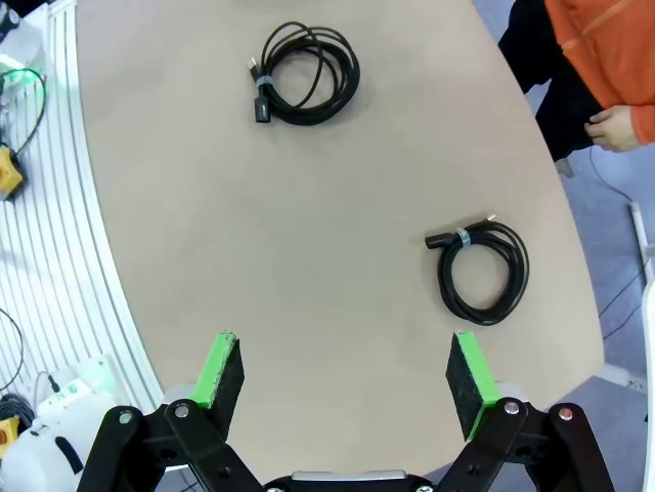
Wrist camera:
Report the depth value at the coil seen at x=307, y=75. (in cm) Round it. Approximately 44 centimetres.
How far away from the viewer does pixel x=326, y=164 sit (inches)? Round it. 17 inches or so.
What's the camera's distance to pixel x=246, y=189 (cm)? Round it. It's 43 centimetres away.
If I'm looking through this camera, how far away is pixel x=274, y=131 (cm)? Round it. 44 centimetres from the camera.
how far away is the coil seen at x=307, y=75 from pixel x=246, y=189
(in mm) I get 168 millimetres.
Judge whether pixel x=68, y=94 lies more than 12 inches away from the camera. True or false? true
